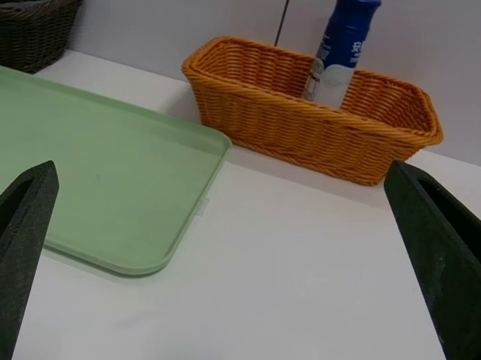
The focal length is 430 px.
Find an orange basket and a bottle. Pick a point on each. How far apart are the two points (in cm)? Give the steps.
Orange basket: at (295, 126), depth ≈ 47.7 cm
Bottle: at (339, 50), depth ≈ 47.8 cm
Offset across the image ≈ 9.9 cm
Depth offset = 47.8 − 47.7 = 0.1 cm
Total distance = √(offset across the image² + depth offset²) = √(9.9² + 0.1²) = 9.9 cm
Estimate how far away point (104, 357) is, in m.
0.27
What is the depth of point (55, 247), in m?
0.34
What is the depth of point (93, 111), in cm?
53.9
